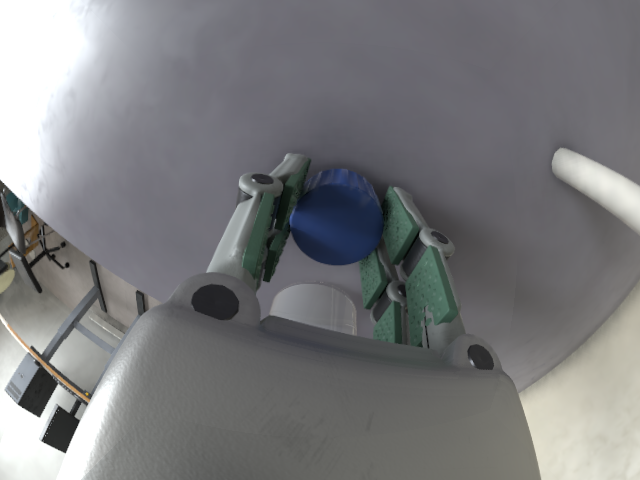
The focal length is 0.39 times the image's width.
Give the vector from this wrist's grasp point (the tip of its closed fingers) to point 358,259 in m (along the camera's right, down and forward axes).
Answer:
(0.012, 0.018, 0.004)

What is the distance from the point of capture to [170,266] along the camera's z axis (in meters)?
0.196

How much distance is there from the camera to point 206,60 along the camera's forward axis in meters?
0.110

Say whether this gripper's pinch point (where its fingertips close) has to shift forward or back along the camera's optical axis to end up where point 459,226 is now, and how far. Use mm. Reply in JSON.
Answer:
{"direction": "forward", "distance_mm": 26}

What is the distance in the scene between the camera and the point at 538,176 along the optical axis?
0.418ft

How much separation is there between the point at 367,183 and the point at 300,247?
0.165 ft

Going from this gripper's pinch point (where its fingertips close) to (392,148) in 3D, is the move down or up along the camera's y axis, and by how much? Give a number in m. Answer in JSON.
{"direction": "up", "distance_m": 0.045}

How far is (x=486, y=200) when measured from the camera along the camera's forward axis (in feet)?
0.468

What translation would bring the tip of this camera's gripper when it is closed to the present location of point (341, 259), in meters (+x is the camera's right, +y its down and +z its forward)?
(0.003, 0.018, 0.005)

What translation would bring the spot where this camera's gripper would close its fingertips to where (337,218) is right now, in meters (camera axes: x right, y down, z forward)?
(0.000, -0.003, -0.007)

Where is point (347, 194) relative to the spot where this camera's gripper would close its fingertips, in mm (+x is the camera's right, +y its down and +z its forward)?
(4, -14, -14)

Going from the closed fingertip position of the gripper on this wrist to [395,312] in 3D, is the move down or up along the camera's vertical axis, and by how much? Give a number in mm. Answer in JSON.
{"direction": "down", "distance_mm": 37}

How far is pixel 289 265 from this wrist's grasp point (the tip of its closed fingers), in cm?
6.7

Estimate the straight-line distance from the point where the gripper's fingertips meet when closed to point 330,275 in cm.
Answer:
6.5

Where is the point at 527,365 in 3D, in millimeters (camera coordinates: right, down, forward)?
(321, 194, 261)

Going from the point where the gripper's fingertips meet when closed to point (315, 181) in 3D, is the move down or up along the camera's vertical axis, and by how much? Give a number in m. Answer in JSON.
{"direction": "up", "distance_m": 0.022}

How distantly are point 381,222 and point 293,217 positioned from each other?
0.043 meters

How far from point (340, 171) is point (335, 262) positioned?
0.049m

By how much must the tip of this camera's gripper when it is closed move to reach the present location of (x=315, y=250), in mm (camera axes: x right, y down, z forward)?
(-11, 13, 3)

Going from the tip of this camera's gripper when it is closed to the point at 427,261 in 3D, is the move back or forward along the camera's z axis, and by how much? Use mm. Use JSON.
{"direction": "back", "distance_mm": 47}
